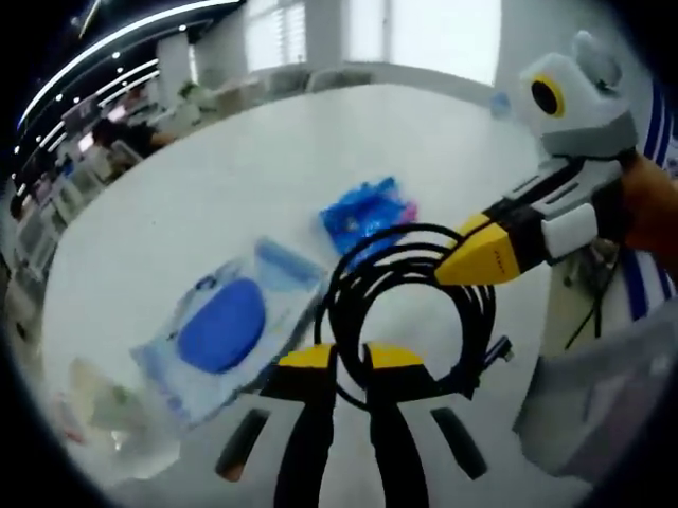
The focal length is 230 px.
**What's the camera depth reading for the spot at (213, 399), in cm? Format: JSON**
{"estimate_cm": 12.9}

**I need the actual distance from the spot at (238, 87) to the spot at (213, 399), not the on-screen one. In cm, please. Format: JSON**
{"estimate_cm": 321.4}

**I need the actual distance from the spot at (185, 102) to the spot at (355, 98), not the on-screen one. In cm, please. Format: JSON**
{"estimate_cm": 278.7}

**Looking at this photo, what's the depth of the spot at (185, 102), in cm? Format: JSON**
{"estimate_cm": 193.6}

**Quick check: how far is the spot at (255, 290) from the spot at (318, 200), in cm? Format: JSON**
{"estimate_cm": 16.3}

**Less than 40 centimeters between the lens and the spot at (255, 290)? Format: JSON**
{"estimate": true}

